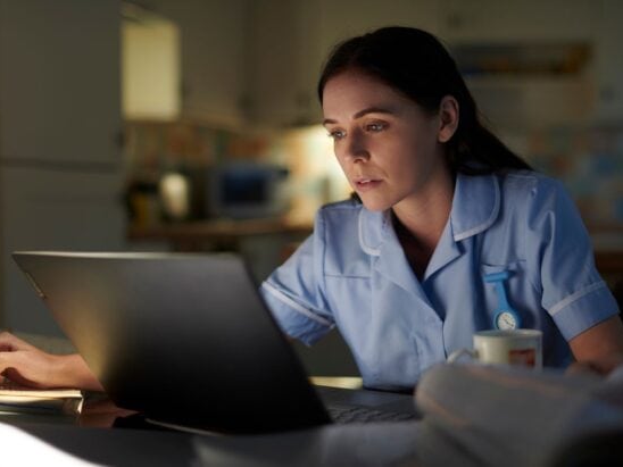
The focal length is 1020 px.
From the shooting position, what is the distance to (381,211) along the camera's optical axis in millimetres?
1422

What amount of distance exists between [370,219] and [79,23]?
7.07 ft

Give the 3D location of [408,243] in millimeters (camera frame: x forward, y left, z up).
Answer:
(1463, -137, -14)

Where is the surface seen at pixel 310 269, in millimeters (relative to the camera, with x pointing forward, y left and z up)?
(1442, 1, -51)

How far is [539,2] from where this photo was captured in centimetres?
537

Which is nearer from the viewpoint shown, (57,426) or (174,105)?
(57,426)

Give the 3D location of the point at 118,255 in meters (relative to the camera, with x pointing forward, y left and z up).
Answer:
(0.85, 0.16, -0.02)

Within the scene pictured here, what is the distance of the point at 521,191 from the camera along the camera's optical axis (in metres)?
1.36

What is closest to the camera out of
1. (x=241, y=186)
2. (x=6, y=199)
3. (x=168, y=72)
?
(x=6, y=199)

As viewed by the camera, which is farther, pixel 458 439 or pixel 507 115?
pixel 507 115

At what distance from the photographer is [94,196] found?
3.40 meters

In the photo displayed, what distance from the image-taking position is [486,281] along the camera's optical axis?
133 cm

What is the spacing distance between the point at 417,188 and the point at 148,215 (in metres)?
3.32

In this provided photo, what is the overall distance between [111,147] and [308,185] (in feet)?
8.66

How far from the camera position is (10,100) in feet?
9.67

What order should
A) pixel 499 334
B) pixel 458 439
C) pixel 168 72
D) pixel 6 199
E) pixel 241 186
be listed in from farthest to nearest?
1. pixel 241 186
2. pixel 168 72
3. pixel 6 199
4. pixel 499 334
5. pixel 458 439

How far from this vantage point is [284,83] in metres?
5.59

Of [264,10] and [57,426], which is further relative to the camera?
[264,10]

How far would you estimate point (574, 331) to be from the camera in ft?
4.05

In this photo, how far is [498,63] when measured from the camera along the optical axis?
5.54 m

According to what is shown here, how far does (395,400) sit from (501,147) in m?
0.50

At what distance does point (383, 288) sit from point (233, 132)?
4543mm

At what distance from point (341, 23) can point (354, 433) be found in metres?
4.90
